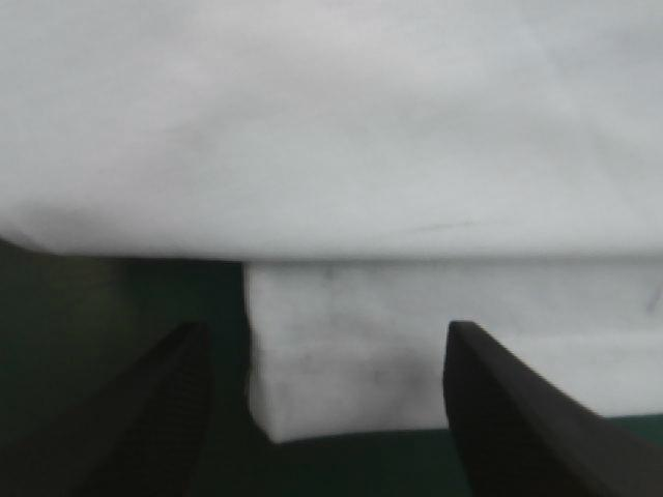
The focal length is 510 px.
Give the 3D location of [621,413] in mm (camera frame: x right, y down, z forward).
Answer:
(84, 55, 148)

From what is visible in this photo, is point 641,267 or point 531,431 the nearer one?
point 531,431

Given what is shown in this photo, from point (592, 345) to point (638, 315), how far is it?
1.6cm

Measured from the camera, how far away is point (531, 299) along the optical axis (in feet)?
0.47

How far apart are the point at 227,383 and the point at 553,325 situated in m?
0.09

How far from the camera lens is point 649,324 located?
0.15m

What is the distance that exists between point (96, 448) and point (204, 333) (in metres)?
0.04

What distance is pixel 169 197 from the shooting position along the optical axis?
0.371 feet

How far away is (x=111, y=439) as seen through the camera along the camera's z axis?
2.82 inches

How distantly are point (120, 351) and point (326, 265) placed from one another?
60 mm

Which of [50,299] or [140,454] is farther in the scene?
[50,299]

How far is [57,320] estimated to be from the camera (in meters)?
0.14

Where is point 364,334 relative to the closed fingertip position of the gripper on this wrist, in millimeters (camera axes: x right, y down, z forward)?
(8, -2, 16)

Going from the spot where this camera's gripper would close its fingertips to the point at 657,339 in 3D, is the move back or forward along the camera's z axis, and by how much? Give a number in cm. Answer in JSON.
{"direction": "forward", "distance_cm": 2.9}

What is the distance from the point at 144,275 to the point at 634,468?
0.11 m

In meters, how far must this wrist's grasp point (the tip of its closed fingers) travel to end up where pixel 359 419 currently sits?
0.03

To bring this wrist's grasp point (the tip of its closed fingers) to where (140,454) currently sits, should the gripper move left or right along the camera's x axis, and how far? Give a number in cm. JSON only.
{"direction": "left", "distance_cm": 3.0}

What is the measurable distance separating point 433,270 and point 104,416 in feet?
0.29

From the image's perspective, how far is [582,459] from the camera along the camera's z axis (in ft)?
0.22

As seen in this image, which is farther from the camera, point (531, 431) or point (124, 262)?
point (124, 262)

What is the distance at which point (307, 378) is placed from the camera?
133 millimetres

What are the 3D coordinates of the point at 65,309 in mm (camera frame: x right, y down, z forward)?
(-68, 23, 135)

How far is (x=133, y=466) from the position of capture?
0.08 m

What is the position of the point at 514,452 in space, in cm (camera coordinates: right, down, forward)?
(3.0, 3.7, 8.2)

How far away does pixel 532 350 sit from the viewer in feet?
0.48
